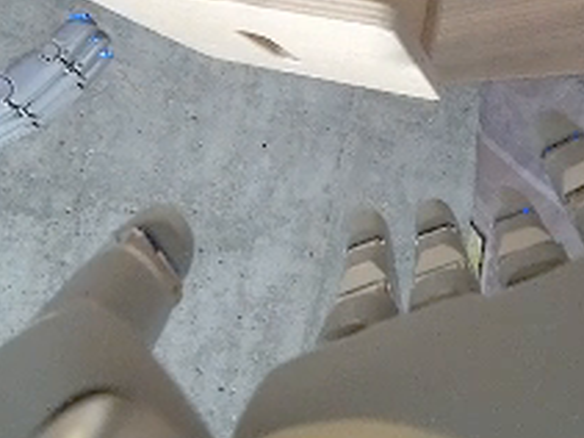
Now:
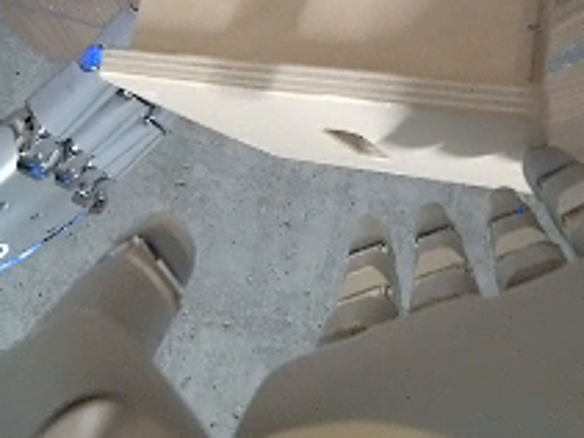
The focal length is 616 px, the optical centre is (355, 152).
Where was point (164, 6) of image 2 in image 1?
out of view
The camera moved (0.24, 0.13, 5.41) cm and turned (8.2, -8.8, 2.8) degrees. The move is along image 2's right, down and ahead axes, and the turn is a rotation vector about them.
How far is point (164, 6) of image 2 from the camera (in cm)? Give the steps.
In image 1: out of view, so can't triangulate
Depth ≈ 19.4 cm
